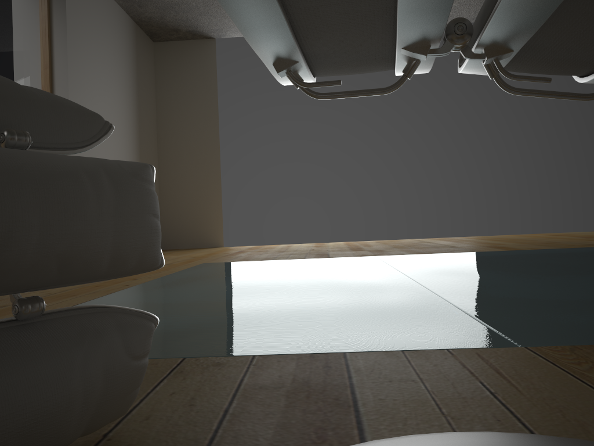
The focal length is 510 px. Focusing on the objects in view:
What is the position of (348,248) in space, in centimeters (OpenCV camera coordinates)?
(44, 35, 434)

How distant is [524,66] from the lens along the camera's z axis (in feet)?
1.41

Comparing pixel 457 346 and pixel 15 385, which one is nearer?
pixel 15 385

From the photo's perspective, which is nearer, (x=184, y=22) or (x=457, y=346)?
(x=457, y=346)

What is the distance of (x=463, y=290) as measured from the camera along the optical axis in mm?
1570

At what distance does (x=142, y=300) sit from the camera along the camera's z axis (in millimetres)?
1656

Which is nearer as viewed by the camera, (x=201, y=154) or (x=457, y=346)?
(x=457, y=346)

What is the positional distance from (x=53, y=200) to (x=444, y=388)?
523mm

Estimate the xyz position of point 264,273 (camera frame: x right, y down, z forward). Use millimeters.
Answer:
(-150, 308, 2396)

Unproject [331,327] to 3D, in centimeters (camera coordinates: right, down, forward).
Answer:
(7, 26, 110)

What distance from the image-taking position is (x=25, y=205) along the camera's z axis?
40 cm

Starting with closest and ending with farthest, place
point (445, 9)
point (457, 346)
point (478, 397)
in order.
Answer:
1. point (445, 9)
2. point (478, 397)
3. point (457, 346)

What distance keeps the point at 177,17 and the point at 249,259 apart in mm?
3147

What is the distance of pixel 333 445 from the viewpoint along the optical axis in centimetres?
51

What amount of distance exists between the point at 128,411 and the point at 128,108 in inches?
194

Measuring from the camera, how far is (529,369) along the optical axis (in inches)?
29.0

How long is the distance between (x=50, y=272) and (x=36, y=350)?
2.9 inches

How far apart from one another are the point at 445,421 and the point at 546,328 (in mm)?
537

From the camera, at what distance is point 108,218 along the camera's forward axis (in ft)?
1.57

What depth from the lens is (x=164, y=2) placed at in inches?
198

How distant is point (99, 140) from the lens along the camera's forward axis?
600 mm

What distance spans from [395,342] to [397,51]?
66 centimetres

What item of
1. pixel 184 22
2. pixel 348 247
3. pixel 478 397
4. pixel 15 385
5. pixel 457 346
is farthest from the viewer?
pixel 184 22
